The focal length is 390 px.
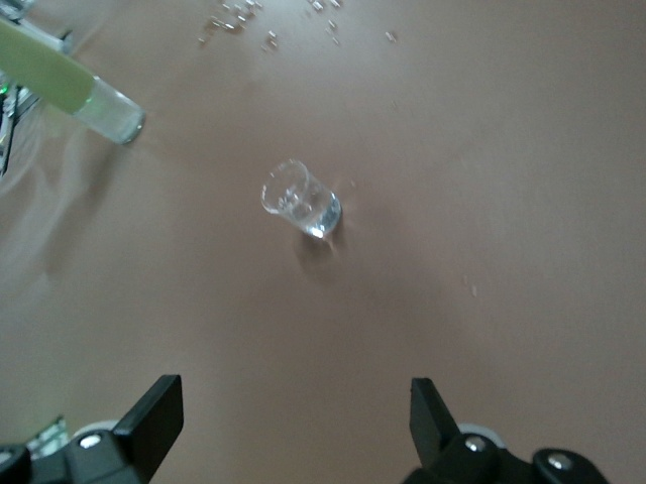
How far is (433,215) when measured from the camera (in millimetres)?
312

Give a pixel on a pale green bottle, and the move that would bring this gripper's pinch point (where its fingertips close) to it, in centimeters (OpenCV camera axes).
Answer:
(71, 85), offset (-34.4, -28.1, 37.6)

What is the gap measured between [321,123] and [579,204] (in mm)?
254

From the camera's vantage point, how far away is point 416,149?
34.1 centimetres

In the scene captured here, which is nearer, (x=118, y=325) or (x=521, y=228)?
(x=521, y=228)

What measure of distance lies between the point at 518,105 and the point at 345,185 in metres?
0.16

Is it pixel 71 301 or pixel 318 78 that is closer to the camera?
pixel 318 78

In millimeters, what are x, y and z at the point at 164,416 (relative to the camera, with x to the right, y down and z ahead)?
(-55, 59, 131)

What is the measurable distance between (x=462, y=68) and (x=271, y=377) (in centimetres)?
32.1

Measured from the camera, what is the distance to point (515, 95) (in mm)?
310

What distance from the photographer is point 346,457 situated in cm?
28.1

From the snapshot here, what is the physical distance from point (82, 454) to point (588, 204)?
0.968ft

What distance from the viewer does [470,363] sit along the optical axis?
260 mm

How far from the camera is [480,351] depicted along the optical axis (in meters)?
0.26

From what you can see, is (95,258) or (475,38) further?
(95,258)

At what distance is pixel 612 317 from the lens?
0.752 feet

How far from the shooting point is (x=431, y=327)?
282 millimetres

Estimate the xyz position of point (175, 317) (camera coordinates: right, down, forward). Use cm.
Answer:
(-16.6, 8.1, 42.9)
